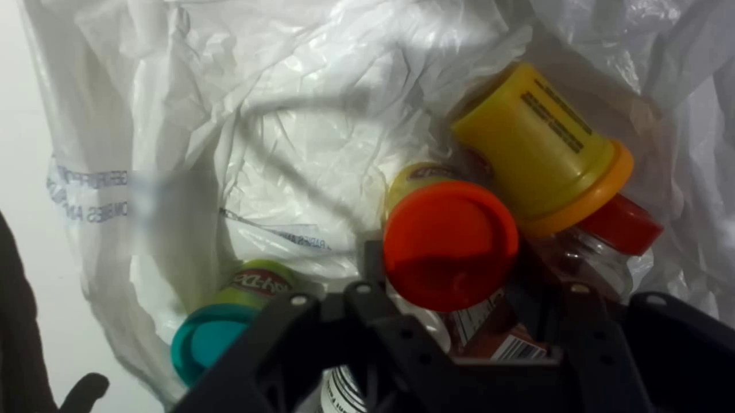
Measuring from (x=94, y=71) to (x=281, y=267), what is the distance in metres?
0.11

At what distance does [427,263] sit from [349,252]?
0.06 meters

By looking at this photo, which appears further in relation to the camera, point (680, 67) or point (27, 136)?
point (27, 136)

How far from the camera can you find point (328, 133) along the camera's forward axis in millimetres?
188

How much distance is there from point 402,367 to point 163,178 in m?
0.12

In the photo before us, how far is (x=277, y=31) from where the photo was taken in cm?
16.9

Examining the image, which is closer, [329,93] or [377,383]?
[377,383]

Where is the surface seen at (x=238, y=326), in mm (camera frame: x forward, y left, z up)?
(174, 54, -48)

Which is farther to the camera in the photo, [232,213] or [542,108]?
[232,213]

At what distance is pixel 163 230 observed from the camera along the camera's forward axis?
0.17 m

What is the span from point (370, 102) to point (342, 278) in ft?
0.29

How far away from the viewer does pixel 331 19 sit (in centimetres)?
16.9

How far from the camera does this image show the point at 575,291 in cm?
12.3

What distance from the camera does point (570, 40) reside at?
144 millimetres

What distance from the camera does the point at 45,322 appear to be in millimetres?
241

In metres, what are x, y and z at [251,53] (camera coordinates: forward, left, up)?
(0.173, 0.048, 0.064)

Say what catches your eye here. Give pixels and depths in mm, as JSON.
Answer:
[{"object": "red lid", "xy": [621, 229], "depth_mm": 164}, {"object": "crumpled white plastic bag", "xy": [322, 68], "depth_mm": 178}, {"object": "round teal lid", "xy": [227, 319], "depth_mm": 172}, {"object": "reddish-brown barcoded package", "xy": [495, 332], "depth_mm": 185}, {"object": "orange lid", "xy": [587, 201], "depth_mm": 150}, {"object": "round red-orange lid", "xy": [451, 244], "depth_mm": 156}]

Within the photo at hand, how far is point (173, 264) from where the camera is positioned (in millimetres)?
173
